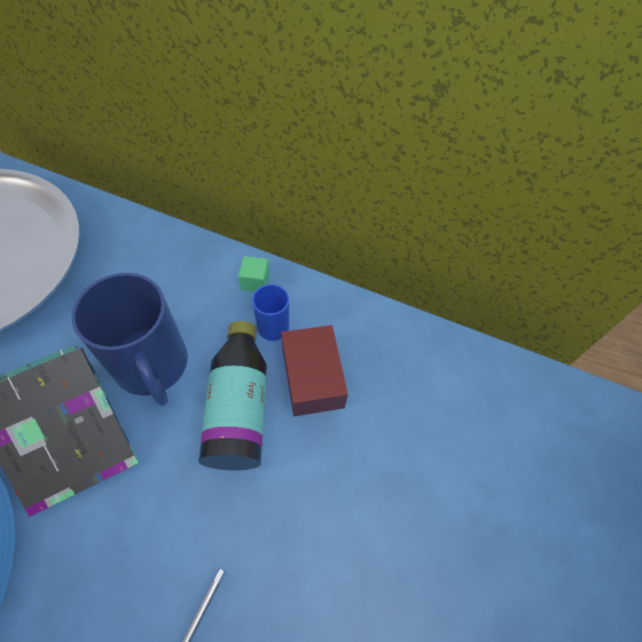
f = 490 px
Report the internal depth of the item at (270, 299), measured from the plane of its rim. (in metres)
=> Roughly 0.053 m.
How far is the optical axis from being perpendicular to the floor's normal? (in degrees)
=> Roughly 60 deg.
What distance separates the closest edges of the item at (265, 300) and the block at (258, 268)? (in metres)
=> Roughly 0.027 m.
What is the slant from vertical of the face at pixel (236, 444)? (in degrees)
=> Roughly 73 deg.
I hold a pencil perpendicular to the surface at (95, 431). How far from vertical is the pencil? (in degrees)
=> Roughly 36 deg.
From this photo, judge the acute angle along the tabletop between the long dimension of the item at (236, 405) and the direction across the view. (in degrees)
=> Roughly 90 deg.
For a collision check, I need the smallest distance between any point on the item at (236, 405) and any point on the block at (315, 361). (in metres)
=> Roughly 0.019 m.
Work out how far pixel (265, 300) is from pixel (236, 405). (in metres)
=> Roughly 0.132 m.
